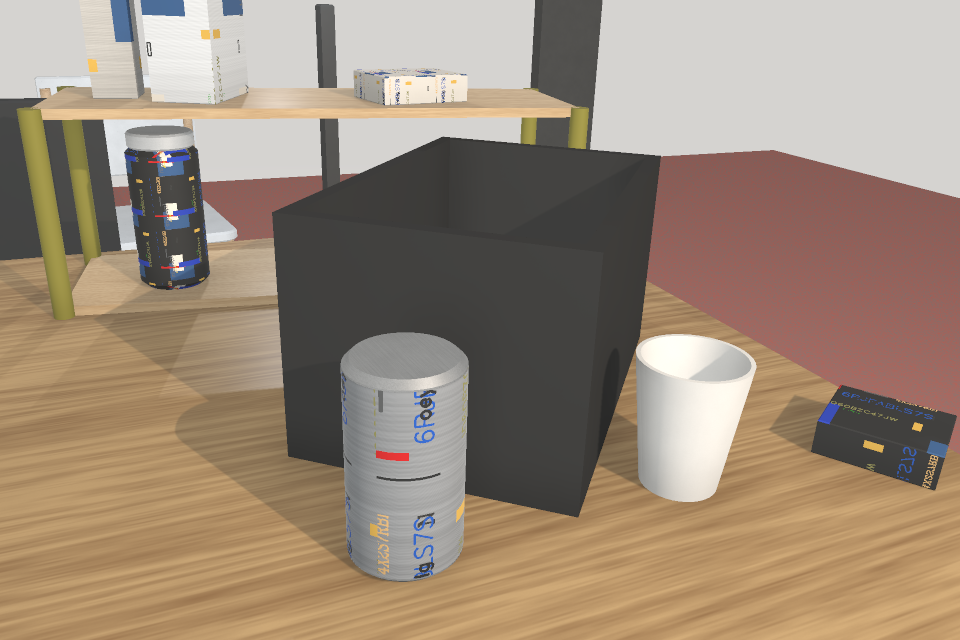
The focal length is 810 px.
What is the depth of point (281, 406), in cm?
61.5
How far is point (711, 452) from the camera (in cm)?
49.9
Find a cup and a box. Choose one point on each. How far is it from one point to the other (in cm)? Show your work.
Cup: at (688, 412), depth: about 48.4 cm
Box: at (410, 86), depth: about 78.9 cm
Difference across the image: about 34.1 cm
Depth difference = 78.9 - 48.4 = 30.5 cm
Straight-line distance = sqrt(difference across the image^2 + depth difference^2) = sqrt(34.1^2 + 30.5^2) = 45.7 cm
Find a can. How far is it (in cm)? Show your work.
Pixel: (404, 454)
Edges: (404, 332), (404, 581)
Apparent size = 581 - 332 = 249 px
Physical size: about 13.3 cm
Distance = focal length * physical size / apparent size = 810 * 13.3 / 249 = 43.3 cm
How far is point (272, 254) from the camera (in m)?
0.927
